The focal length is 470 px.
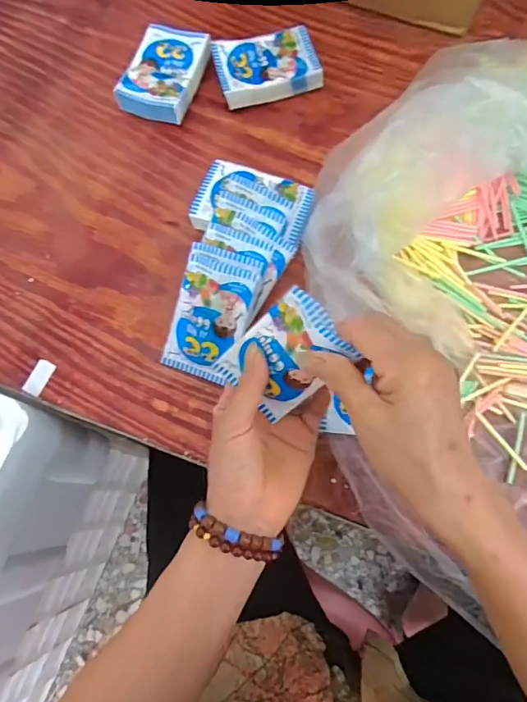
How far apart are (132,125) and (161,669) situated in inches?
19.73

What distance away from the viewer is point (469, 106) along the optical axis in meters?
0.366

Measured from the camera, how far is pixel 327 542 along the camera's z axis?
96.1cm

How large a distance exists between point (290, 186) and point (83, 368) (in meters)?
0.261

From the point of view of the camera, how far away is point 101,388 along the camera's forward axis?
1.392ft

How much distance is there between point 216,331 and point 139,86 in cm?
29.1

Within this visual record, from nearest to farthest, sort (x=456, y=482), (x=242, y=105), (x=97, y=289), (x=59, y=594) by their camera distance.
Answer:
(x=456, y=482)
(x=97, y=289)
(x=242, y=105)
(x=59, y=594)

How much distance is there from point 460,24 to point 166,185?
397 mm

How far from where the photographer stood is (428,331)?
0.402 metres

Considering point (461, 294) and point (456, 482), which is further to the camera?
point (461, 294)

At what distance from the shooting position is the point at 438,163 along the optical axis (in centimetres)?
36.3

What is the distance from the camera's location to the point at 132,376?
430 millimetres

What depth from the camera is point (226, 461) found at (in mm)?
324

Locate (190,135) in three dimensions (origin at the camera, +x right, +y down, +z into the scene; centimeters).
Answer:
(-7.9, -23.4, 50.7)

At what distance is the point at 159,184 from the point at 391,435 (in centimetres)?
36.4

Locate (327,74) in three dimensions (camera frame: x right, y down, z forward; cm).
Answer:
(7.1, -30.8, 52.0)

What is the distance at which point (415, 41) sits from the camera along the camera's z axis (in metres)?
0.541

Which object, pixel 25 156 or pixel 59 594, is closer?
pixel 25 156

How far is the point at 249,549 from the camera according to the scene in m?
0.307

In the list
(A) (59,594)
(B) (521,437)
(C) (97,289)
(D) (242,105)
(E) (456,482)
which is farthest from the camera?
(A) (59,594)

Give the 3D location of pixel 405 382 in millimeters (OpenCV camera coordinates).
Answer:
(77, 17, 253)

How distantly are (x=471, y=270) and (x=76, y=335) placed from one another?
38.4cm

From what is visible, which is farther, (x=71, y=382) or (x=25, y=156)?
(x=25, y=156)
